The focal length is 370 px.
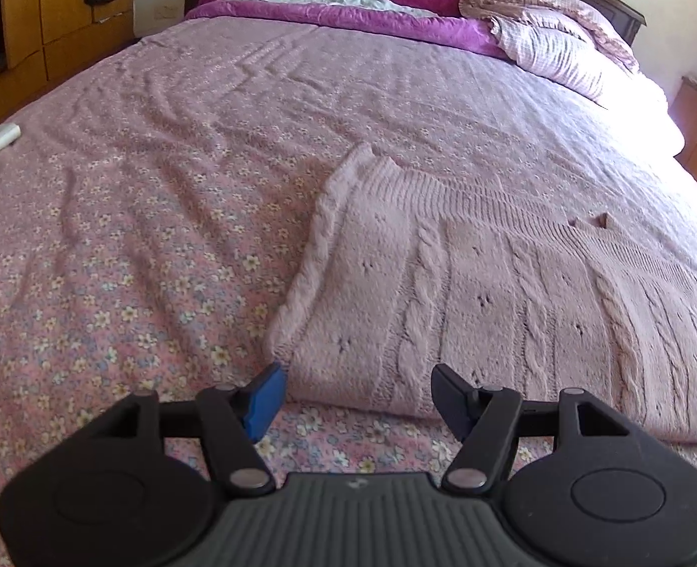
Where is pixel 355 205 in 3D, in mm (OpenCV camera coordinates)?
(5, -54, 252)

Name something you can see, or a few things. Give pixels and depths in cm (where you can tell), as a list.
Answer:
- pale pink cable-knit sweater (493, 292)
- purple striped quilt (353, 7): 90.0 cm
- floral bedspread (142, 252): 22.9 cm

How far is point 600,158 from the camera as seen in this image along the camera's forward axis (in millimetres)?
539

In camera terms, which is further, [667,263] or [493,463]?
[667,263]

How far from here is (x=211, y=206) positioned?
0.26 meters

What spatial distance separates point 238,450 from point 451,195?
0.951ft

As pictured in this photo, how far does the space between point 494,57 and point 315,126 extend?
906mm

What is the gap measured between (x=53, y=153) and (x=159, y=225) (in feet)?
0.75

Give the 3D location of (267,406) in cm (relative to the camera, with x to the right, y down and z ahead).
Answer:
(-2.6, 4.0, 11.4)

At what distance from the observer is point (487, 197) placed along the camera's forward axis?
1.036 ft

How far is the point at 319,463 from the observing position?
160mm

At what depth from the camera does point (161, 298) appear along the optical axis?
207mm

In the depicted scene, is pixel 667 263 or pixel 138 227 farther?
pixel 667 263

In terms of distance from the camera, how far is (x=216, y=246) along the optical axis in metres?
0.25

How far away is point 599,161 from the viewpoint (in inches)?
20.74

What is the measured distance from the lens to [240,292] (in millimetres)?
222

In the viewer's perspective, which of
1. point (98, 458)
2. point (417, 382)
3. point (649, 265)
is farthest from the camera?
point (649, 265)

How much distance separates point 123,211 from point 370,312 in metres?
0.21
